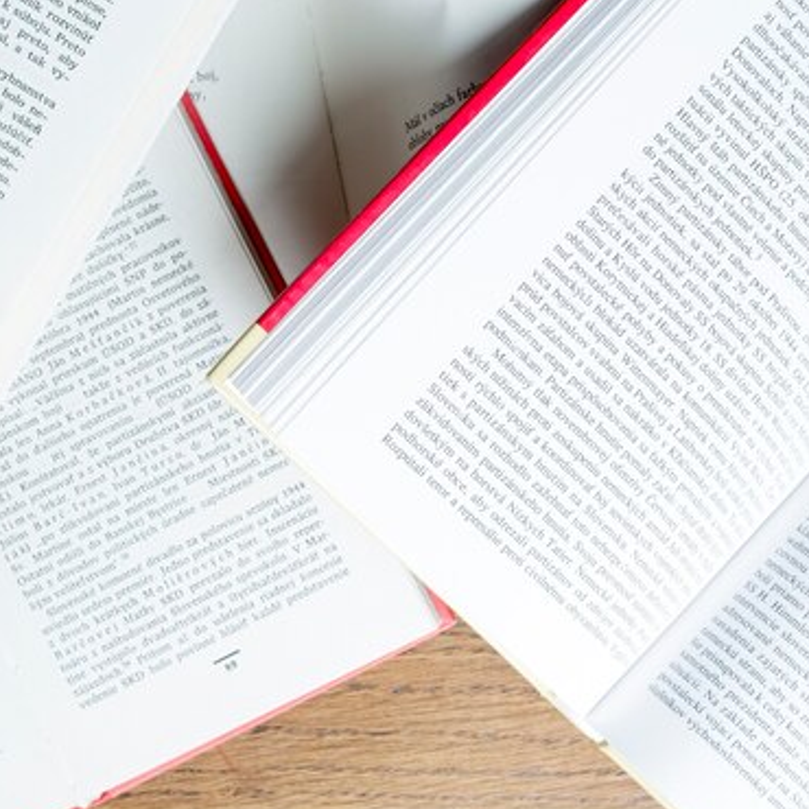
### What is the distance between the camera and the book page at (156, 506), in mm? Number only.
596

